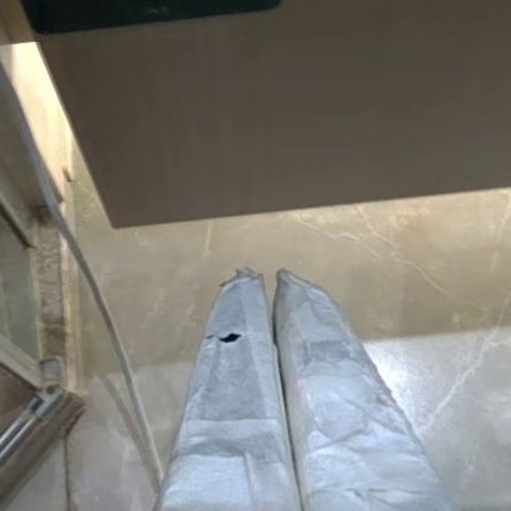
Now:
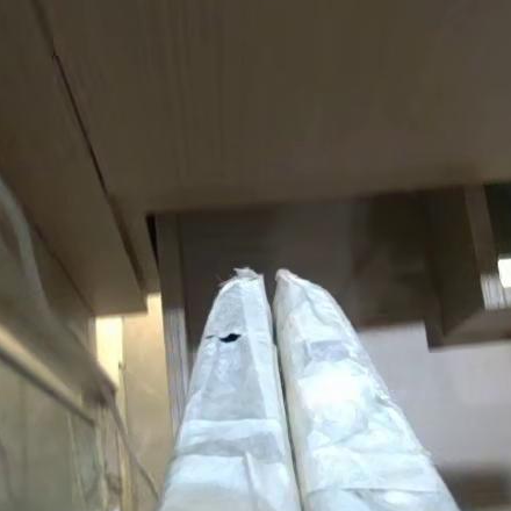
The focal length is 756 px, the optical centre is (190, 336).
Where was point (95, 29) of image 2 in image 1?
out of view
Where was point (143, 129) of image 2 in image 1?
out of view
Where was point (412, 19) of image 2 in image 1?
out of view
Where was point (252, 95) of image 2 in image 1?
out of view
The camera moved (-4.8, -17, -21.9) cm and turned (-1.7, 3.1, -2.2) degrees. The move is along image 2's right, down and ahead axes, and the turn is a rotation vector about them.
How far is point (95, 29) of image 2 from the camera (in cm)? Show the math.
Match in image 1: out of view, so can't triangulate
Depth ≈ 28.3 cm
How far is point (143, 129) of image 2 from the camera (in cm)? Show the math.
Match in image 1: out of view, so can't triangulate
Depth ≈ 36.3 cm
